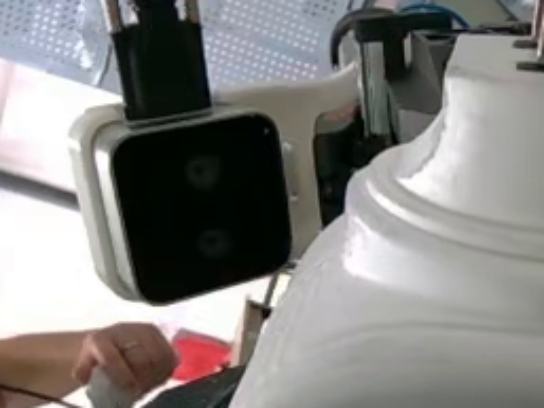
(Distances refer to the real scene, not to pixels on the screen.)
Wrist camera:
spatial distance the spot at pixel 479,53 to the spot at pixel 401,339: 2.8 cm.
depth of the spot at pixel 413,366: 6.1 cm.
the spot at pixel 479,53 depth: 7.5 cm.
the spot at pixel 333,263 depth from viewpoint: 7.9 cm.
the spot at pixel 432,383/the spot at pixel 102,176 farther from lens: The spot at pixel 102,176.
